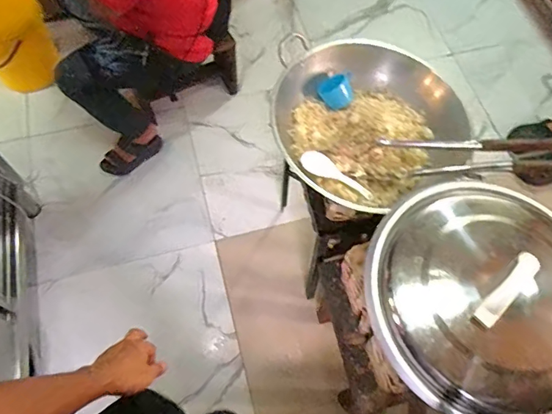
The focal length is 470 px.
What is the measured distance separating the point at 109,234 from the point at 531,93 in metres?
1.986

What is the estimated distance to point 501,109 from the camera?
2.312 metres

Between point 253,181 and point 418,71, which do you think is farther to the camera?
point 253,181

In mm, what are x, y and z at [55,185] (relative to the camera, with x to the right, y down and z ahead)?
(-812, -81, 1736)

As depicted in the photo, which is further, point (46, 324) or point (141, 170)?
point (141, 170)

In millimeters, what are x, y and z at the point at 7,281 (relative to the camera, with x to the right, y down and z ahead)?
(-781, 217, 1383)

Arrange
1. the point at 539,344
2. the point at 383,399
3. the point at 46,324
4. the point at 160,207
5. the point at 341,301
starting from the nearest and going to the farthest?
the point at 539,344
the point at 383,399
the point at 341,301
the point at 46,324
the point at 160,207

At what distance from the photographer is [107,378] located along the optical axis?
634mm

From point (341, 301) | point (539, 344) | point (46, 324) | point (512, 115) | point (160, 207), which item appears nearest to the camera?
point (539, 344)

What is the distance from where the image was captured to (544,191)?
1921 millimetres

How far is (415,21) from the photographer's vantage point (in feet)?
7.288

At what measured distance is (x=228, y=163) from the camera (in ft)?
6.275

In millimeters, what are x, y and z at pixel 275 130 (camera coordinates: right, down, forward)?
(-2, -179, 1097)

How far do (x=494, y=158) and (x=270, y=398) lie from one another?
3.137 ft

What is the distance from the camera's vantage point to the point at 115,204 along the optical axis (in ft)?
5.497

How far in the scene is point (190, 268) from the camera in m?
1.632

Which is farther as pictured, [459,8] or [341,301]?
[459,8]

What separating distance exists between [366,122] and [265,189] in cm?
64.9

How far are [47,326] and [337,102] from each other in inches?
44.63

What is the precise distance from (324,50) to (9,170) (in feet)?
3.643

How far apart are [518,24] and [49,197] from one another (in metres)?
2.208

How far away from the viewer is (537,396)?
0.711m

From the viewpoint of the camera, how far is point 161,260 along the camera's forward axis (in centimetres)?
163.5
